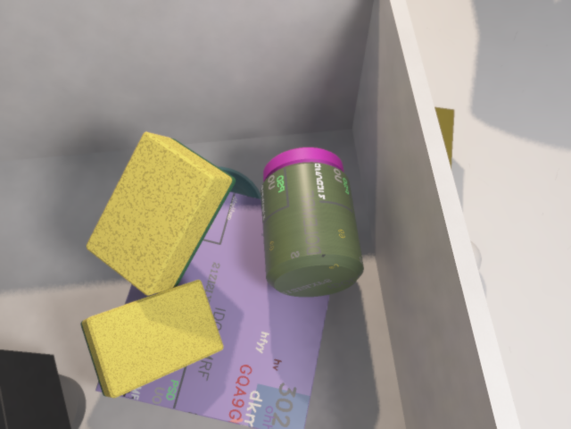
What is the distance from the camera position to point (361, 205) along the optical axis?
0.532 m

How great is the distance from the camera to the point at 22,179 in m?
0.555

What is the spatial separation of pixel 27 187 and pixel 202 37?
0.274 metres

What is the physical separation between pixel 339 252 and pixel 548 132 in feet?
1.130

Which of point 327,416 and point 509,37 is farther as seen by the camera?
point 509,37

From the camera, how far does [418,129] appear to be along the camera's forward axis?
319 millimetres

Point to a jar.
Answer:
(309,224)

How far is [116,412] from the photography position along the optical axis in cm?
45.1

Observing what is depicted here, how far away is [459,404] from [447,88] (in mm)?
410

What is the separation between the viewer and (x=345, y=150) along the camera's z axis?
0.560 m

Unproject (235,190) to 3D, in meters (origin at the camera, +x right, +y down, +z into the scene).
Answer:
(-0.053, -0.025, 0.531)

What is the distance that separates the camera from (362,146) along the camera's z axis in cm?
51.8

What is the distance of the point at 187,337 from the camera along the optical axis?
0.384m

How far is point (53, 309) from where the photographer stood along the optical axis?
0.492 meters

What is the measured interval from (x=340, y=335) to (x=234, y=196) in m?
0.165

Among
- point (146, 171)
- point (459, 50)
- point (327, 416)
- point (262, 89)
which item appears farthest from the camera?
point (459, 50)

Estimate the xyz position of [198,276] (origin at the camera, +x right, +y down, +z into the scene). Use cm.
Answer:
(-7.6, 5.5, 44.2)

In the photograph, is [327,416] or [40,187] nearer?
[327,416]
